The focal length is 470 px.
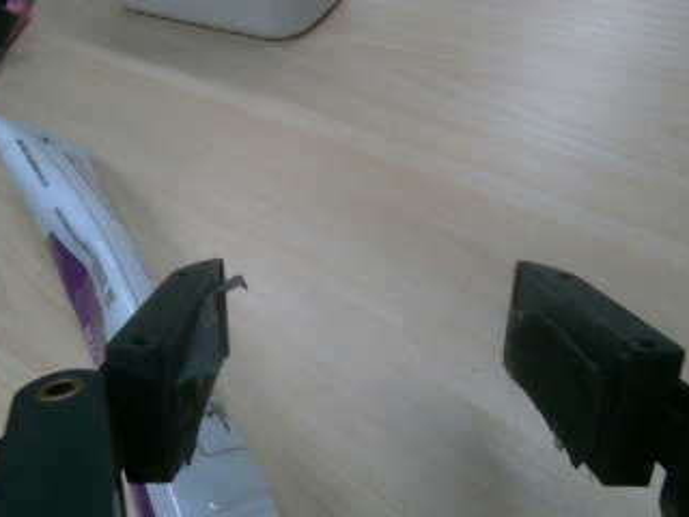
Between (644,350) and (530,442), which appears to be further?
(530,442)

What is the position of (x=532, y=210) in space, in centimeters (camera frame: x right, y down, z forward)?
(6.8, -1.8, 17.2)

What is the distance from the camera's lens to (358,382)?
143 millimetres

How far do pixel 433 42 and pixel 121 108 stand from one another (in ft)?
0.530

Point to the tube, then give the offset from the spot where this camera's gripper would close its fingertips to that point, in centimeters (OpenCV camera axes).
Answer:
[74,235], offset (-8.7, -1.3, 2.8)

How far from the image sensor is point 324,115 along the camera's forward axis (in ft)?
0.701

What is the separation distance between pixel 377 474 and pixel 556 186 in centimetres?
12.1

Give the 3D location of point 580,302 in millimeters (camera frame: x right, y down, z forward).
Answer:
(39, 7, 78)

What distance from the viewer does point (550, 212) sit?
0.562 ft

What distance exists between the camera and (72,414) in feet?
0.184

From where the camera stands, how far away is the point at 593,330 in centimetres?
7.3

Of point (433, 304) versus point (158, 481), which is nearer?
point (158, 481)

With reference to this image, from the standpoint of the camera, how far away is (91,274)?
13.5cm

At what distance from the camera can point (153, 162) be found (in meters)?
0.207

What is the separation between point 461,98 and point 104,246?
15.9cm

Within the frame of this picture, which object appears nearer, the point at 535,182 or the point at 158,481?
the point at 158,481

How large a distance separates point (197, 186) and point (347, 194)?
65 millimetres

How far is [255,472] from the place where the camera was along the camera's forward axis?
4.45 inches
